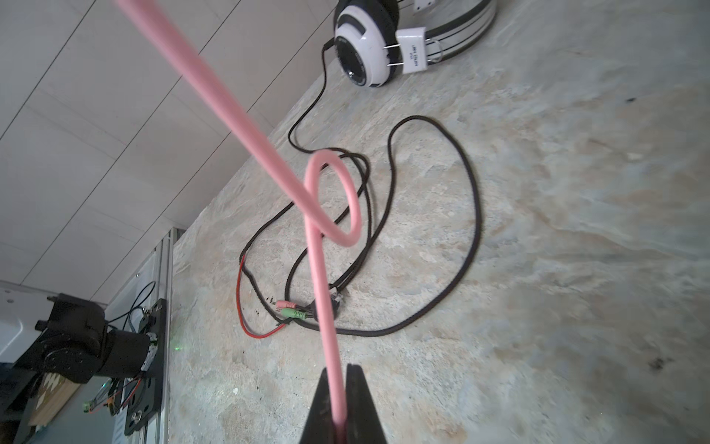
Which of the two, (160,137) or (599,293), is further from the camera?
(160,137)

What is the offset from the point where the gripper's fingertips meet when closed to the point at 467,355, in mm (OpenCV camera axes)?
(93, 29, 86)

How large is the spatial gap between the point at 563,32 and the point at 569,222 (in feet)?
0.655

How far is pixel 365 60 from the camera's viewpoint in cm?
33.0

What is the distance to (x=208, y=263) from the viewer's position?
1.500ft

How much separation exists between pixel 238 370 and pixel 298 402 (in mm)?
105

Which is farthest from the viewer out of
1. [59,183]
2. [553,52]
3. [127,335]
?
[59,183]

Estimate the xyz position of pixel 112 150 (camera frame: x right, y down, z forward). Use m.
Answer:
(-0.462, -0.169, 0.503)

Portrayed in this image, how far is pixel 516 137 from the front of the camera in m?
0.228

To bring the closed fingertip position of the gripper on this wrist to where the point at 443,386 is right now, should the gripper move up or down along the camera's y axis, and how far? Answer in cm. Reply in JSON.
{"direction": "down", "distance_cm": 5.0}

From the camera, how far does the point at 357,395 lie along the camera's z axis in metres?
0.076

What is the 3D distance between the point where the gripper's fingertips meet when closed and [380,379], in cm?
13.2

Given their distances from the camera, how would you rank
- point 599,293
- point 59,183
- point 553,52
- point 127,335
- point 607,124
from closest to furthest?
point 599,293
point 607,124
point 553,52
point 127,335
point 59,183

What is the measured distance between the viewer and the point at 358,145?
0.354 metres

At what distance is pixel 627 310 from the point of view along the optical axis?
0.481ft

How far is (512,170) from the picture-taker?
21.8 cm

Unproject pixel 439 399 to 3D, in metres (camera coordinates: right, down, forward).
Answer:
(0.070, 0.108, 0.179)

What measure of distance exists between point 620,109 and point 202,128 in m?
0.642

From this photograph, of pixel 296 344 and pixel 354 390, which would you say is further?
pixel 296 344

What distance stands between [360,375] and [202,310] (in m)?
0.399

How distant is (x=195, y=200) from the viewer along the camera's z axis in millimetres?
623

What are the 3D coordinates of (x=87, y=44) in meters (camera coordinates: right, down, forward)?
(-0.422, -0.303, 0.415)

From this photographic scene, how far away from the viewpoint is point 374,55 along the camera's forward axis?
12.82 inches

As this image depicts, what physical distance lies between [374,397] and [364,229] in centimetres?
15.3

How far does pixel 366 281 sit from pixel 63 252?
72.5 cm

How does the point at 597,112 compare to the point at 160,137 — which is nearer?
the point at 597,112

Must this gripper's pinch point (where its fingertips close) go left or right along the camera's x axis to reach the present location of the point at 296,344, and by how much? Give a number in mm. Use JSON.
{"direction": "left", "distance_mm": 48}
